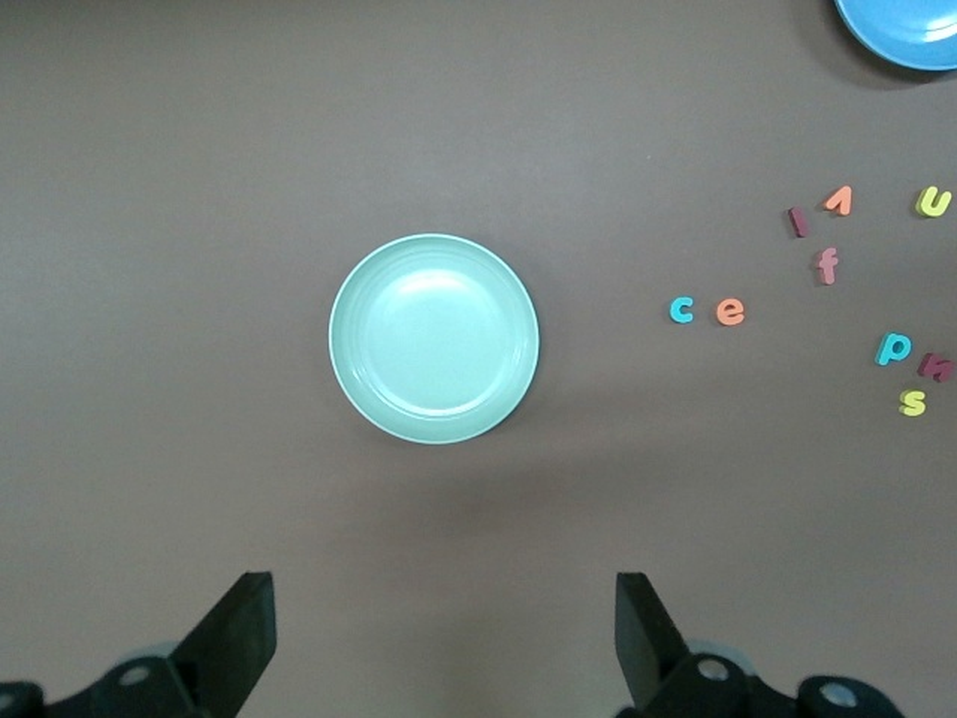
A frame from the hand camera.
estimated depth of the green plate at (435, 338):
56 cm
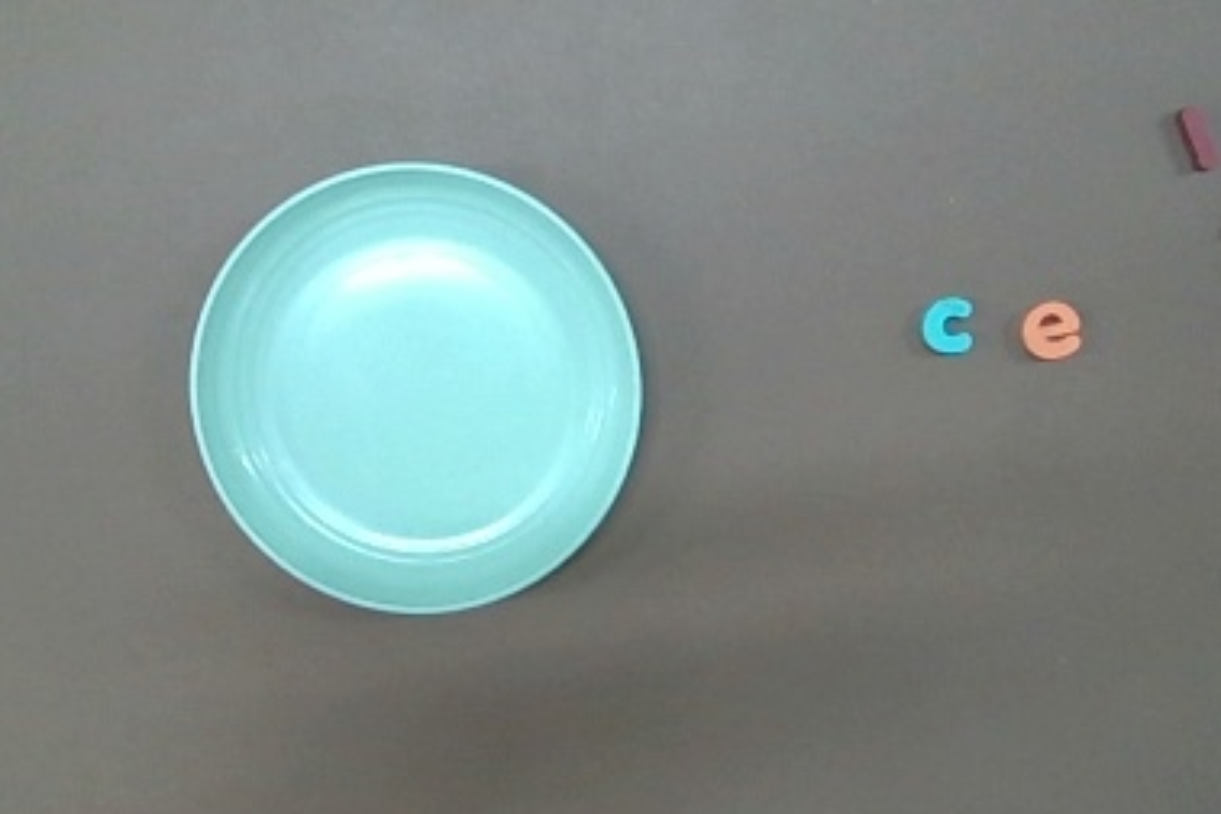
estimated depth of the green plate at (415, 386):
56 cm
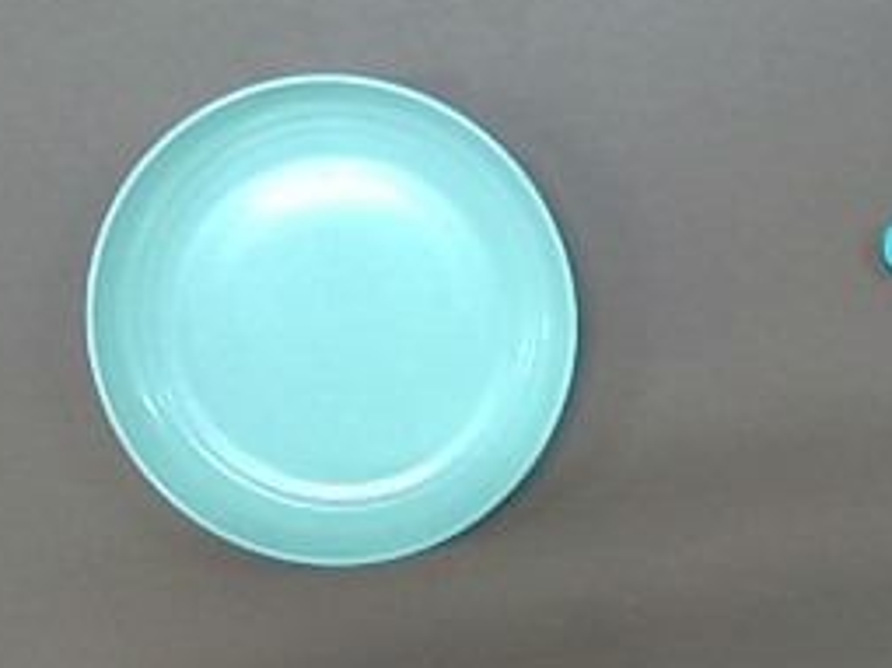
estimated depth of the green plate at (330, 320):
56 cm
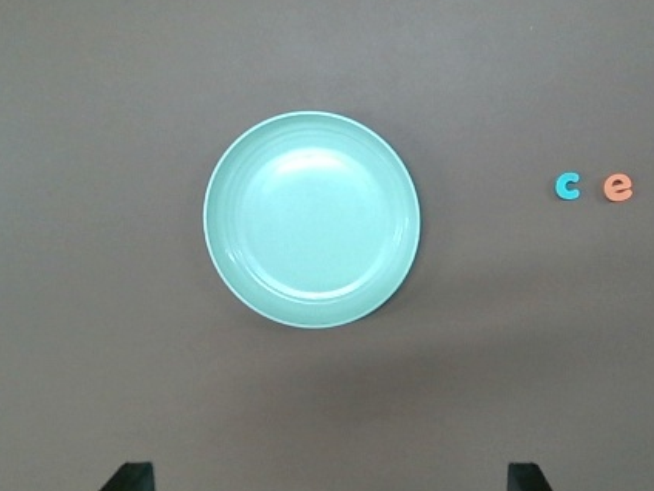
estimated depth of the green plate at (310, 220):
56 cm
